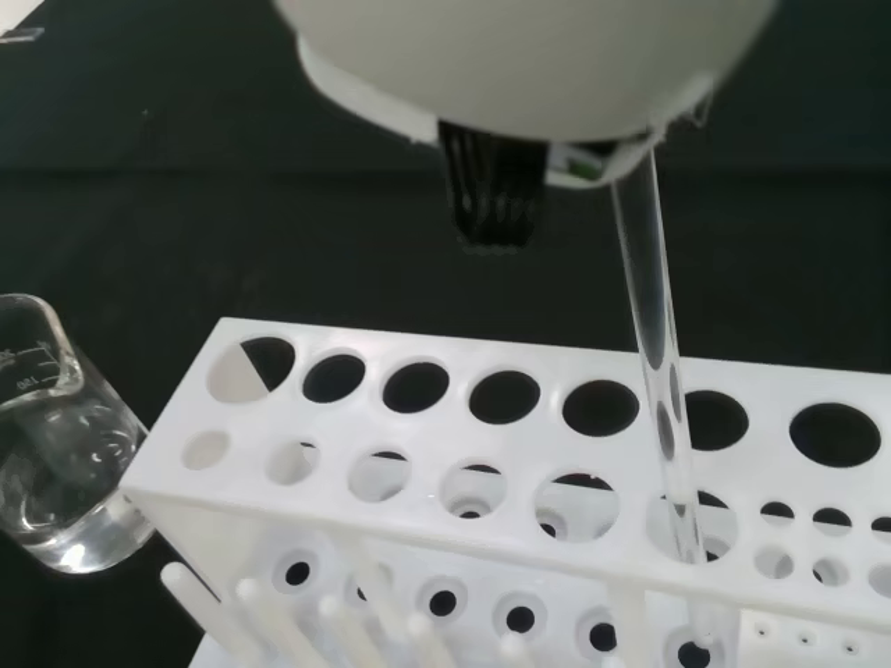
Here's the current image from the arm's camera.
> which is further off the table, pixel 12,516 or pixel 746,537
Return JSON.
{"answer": "pixel 746,537"}
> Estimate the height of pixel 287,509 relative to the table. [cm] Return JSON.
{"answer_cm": 8.9}
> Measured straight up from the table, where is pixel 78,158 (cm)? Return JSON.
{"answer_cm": 0.0}
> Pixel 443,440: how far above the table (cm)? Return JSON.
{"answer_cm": 9.0}
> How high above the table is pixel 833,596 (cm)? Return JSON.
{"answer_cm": 8.9}
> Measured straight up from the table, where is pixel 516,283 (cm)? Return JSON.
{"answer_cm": 0.0}
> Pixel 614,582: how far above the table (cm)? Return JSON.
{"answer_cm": 8.1}
